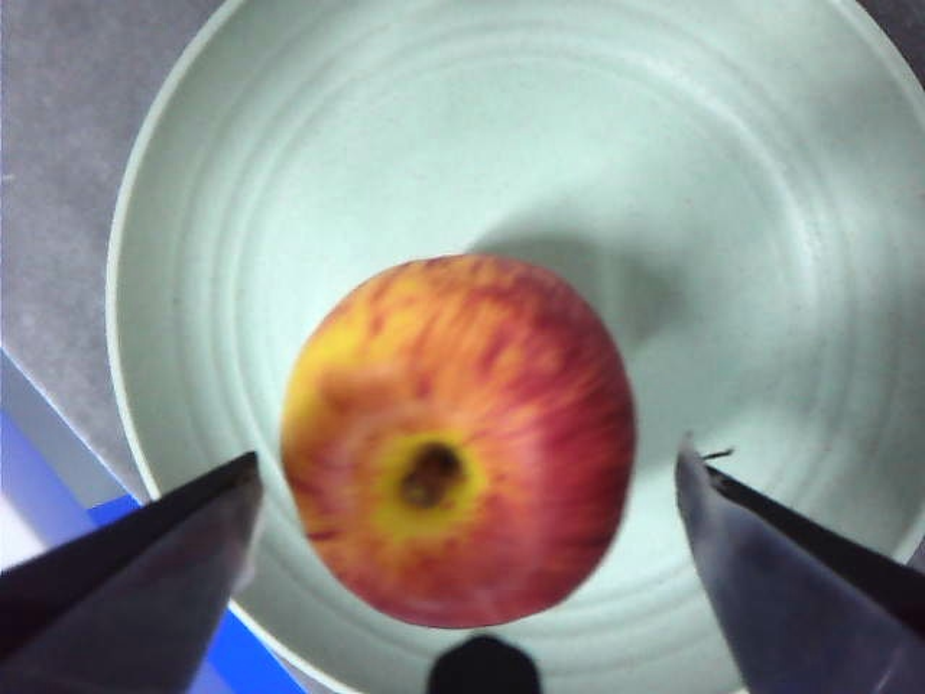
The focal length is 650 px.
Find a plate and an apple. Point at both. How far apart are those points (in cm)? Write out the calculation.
Plate: at (580, 175), depth ≈ 15.7 cm
Apple: at (460, 443), depth ≈ 11.0 cm
Gap across the image ≈ 6.4 cm
Depth gap = 15.7 − 11.0 = 4.7 cm
Straight-line distance = √(gap across the image² + depth gap²) = √(6.4² + 4.7²) = 7.9 cm
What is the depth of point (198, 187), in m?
0.17
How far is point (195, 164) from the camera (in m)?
0.17
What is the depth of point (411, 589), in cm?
11.5
